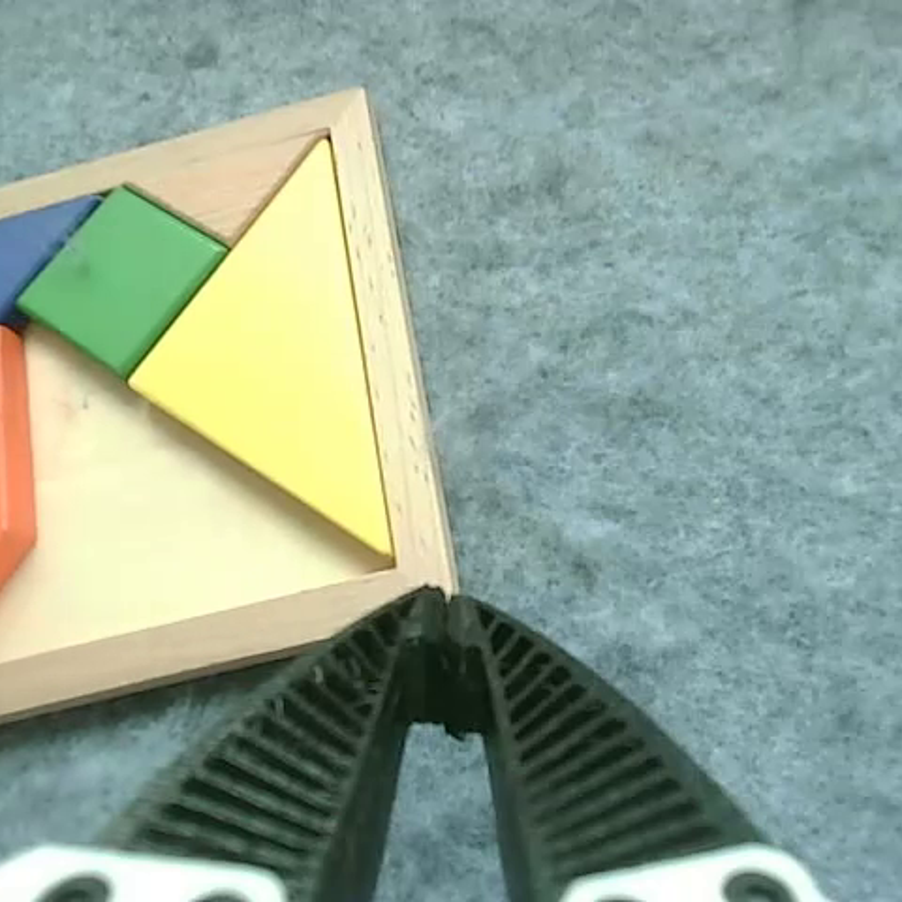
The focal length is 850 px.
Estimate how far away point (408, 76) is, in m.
0.200
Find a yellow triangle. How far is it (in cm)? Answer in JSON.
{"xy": [258, 367], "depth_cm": 16.8}
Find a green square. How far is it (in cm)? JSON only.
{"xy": [132, 264], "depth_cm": 18.0}
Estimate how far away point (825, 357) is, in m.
0.161
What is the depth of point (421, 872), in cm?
14.1
